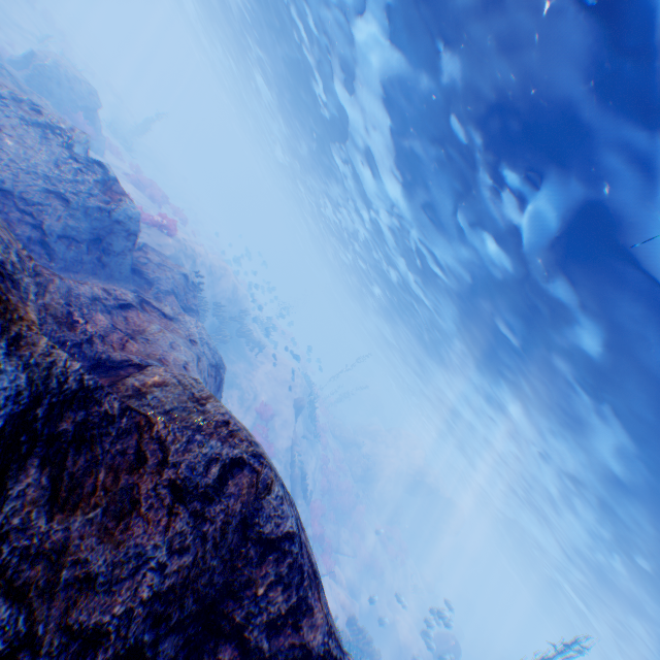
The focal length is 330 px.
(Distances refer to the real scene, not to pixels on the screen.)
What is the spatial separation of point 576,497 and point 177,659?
1963 cm

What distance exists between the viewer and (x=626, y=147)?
5801mm

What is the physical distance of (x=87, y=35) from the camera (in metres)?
43.7

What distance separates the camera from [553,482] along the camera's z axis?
56.5 ft

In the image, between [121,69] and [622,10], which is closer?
[622,10]

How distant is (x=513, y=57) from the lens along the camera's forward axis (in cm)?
676

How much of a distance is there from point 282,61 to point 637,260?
2153cm

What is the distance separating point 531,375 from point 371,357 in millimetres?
59006

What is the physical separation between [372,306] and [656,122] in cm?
3181

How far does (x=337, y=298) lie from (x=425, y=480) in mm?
41506

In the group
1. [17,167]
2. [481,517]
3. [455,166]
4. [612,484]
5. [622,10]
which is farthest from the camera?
[481,517]

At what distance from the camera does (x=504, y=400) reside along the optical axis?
17.1 meters

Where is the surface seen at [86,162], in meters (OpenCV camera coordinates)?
(-5.49, -3.77, 7.42)

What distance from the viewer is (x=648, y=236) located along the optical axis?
20.6ft

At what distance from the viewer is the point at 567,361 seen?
34.8 ft

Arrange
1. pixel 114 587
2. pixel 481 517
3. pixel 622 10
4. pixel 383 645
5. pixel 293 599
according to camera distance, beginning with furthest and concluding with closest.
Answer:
pixel 481 517
pixel 383 645
pixel 622 10
pixel 293 599
pixel 114 587

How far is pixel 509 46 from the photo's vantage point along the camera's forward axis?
264 inches

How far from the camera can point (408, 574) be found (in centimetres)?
3019

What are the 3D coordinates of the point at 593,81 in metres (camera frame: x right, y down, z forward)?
(4.56, -4.29, 5.71)

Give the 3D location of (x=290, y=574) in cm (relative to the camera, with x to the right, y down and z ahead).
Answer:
(-26, 161, 217)

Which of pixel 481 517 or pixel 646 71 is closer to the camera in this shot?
pixel 646 71

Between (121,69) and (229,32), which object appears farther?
(121,69)

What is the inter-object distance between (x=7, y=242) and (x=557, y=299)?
1132cm
